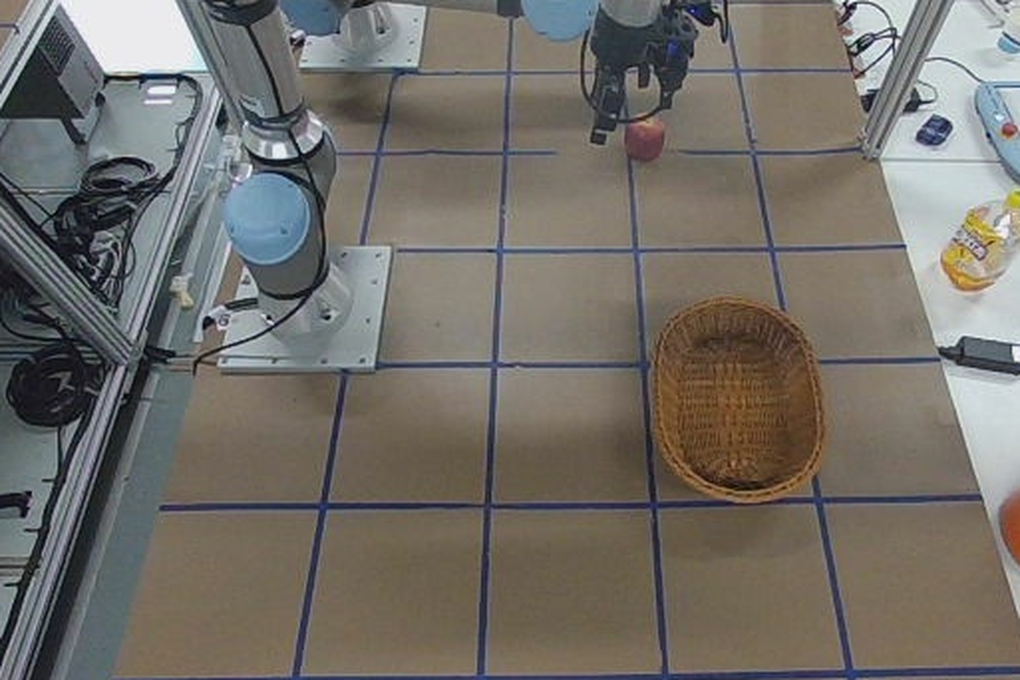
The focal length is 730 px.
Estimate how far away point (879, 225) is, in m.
1.318
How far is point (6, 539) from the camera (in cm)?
172.1
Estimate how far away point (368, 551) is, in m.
1.031
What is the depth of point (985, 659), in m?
0.953
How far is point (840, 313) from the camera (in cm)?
122.6
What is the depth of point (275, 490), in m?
1.078
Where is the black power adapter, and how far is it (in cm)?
(1003, 354), 125.4 cm
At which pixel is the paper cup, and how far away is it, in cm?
(1013, 38), 165.0 cm
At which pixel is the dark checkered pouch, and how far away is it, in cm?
(935, 130), 152.0 cm
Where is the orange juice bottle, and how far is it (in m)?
(987, 243), 1.262 m
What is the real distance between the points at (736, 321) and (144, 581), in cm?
94.8
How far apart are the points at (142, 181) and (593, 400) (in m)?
1.901
